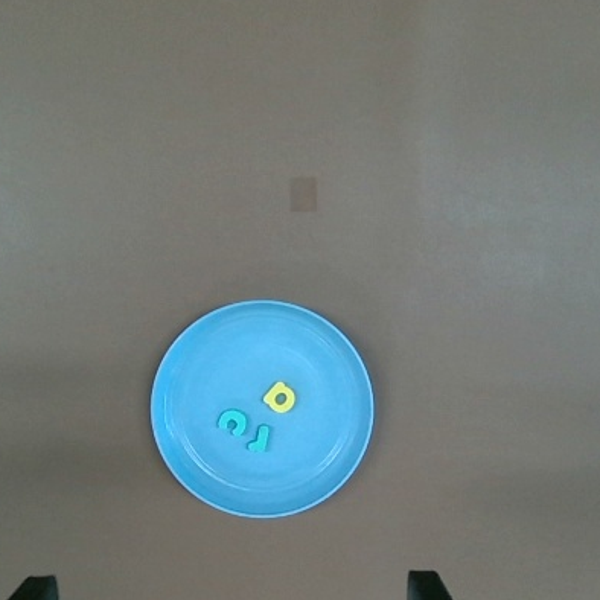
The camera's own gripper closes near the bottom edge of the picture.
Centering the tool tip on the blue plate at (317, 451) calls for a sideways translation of 50 millimetres right.
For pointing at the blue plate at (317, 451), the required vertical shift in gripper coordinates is down.
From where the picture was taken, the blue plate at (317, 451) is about 551 millimetres away.
